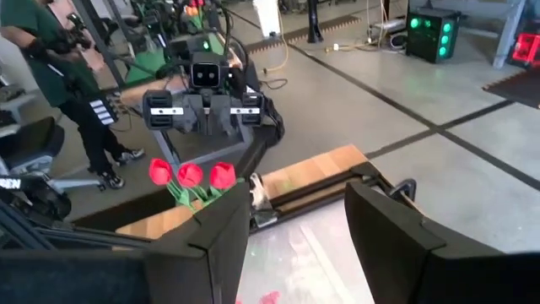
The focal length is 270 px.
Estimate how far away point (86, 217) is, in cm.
206.1
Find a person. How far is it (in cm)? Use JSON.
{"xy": [42, 51], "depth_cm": 150.6}
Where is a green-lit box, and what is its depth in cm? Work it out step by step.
Position in the image: (430, 34)
Opposite edges: (407, 33), (455, 38)
Size in the image = √((455 − 407)² + (38 − 33)²) = 48 px
Physical size ≈ 49.6 cm
Depth = focal length × physical size / size in the image = 270 × 49.6 / 48 = 279.0 cm
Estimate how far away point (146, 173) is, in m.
2.34
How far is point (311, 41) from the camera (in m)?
4.30
